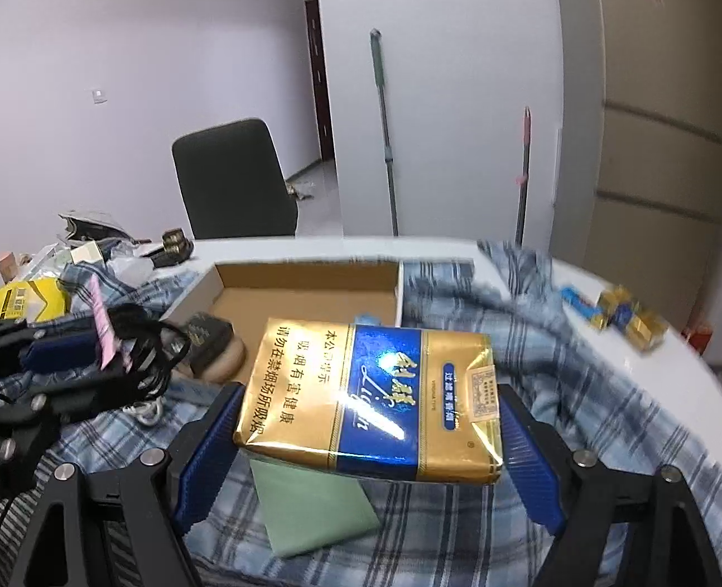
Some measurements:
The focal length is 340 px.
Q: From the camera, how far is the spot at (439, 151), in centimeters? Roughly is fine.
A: Its depth is about 127 cm.
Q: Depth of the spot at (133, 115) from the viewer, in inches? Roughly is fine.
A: That's 59 in.
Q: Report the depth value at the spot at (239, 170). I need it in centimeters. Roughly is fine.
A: 107 cm.
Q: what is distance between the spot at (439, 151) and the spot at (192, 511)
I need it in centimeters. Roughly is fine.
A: Somewhere around 141 cm.
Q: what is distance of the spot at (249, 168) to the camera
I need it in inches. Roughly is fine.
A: Depth: 43 in.
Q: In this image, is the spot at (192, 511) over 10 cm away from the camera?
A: No.
